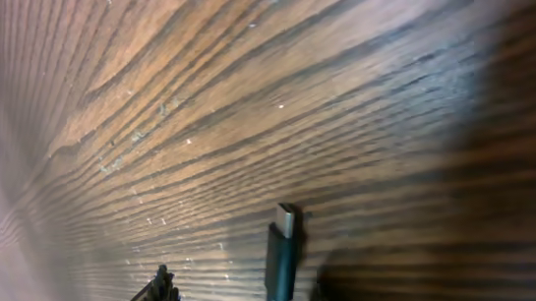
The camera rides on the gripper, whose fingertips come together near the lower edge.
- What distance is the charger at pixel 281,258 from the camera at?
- 0.094 meters
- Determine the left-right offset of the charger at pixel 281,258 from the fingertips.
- 0.009 meters to the right
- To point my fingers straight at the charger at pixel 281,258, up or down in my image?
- up
